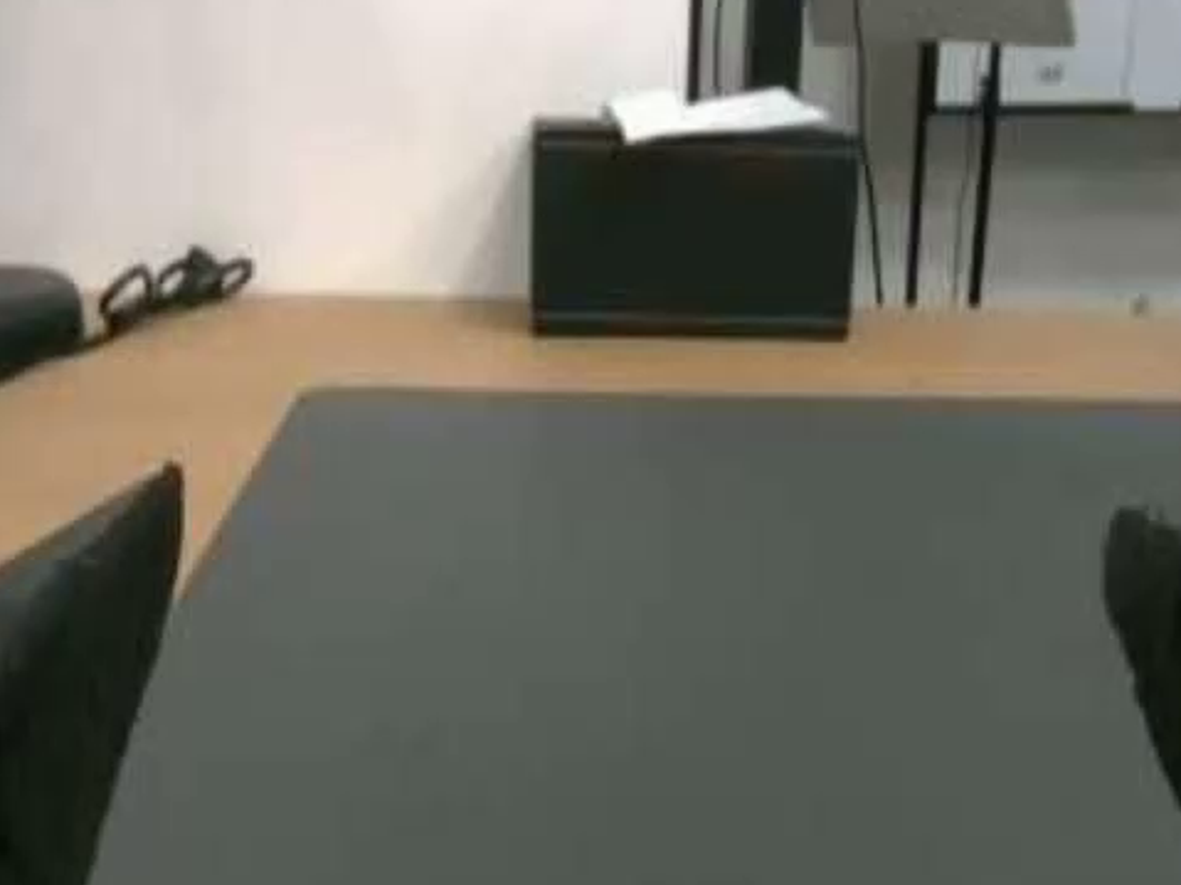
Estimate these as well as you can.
(1) Work out how long the black tissue box at column 674, row 235 is. Use millimetres. Roughly is fine.
Solution: 199 mm
(2) How far back from the lens is the black tissue box at column 674, row 235? Use millimetres. Roughly is fine.
Solution: 738 mm
